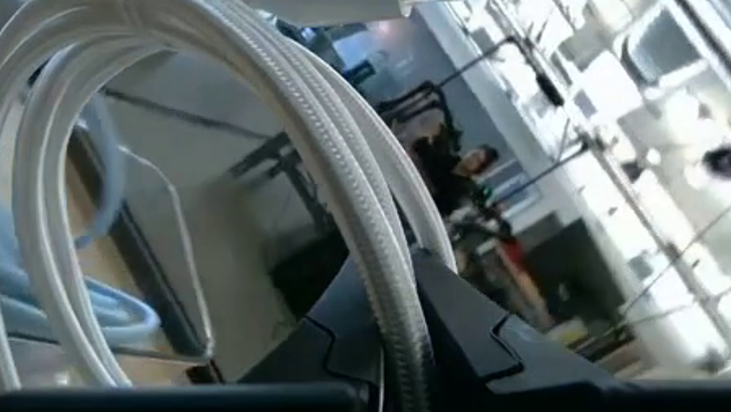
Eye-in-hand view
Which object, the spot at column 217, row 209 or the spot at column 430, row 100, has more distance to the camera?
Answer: the spot at column 430, row 100
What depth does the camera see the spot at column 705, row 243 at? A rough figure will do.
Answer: ~14 ft
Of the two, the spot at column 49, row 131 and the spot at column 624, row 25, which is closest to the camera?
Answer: the spot at column 49, row 131
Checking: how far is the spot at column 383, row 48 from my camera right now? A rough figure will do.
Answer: ~15 ft
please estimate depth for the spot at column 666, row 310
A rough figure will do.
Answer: ~14 ft
